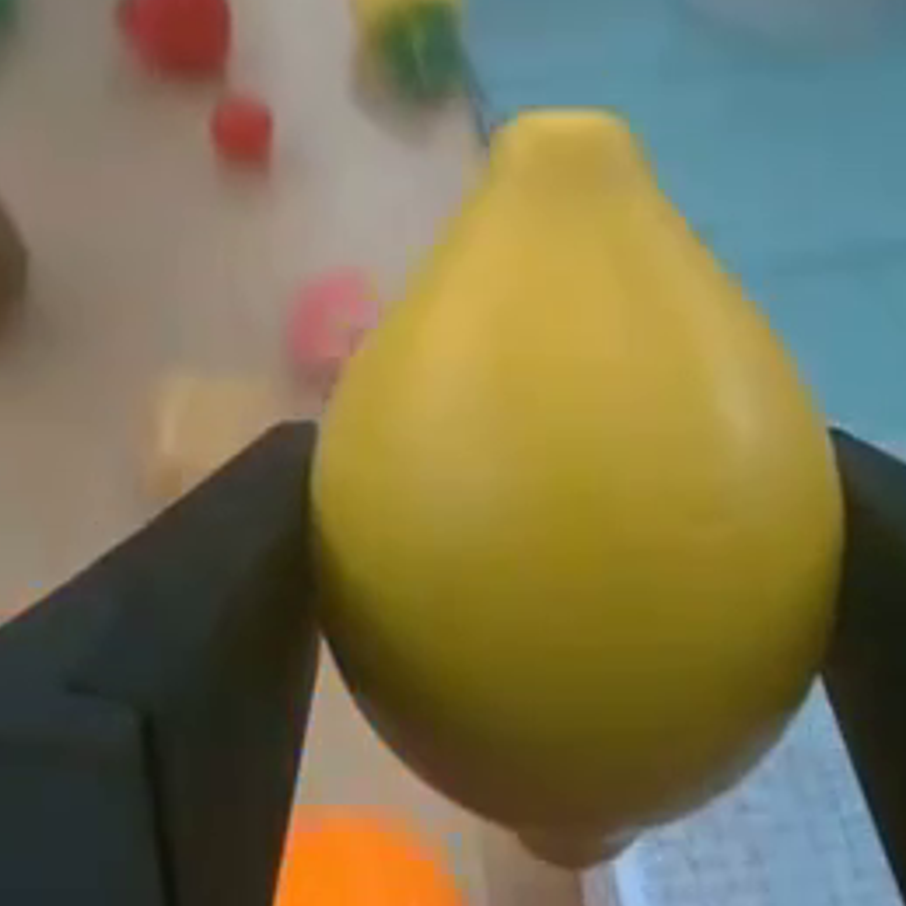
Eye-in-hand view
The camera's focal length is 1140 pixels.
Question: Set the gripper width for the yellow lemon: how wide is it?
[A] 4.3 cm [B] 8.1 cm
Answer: A

